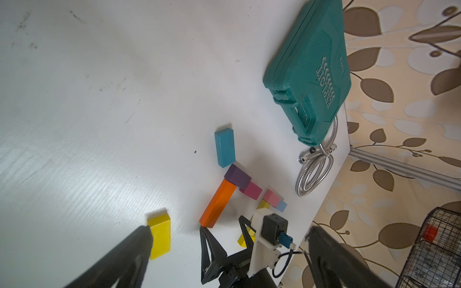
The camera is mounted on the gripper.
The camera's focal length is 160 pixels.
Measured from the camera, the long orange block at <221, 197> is 30.1 cm away.
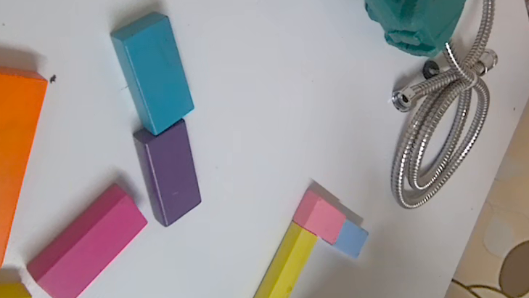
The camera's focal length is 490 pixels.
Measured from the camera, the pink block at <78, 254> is 26.4 cm away.
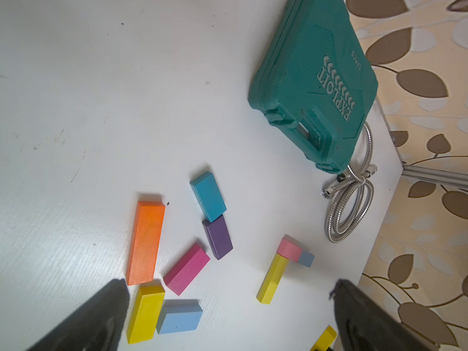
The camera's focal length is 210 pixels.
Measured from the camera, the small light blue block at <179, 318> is 28.9 cm away.
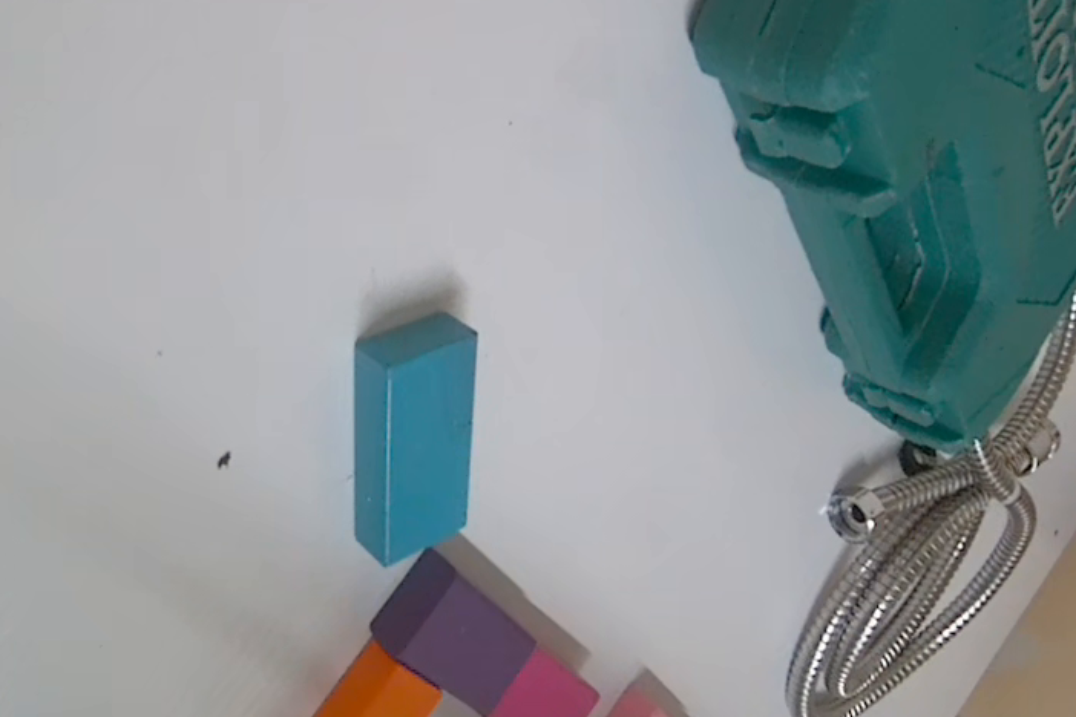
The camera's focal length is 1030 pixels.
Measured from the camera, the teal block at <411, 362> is 25.3 cm away.
